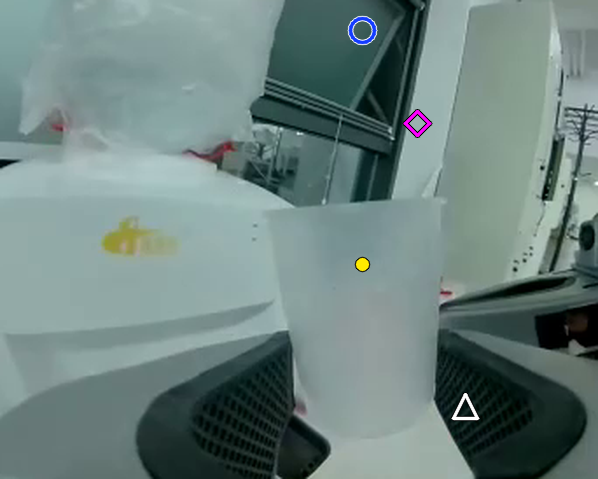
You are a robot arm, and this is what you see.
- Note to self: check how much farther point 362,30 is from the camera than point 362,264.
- 103.5 cm.
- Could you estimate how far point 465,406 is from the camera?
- 5.4 cm.
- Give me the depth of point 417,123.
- 116.6 cm.
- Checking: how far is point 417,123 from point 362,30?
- 58.2 cm.
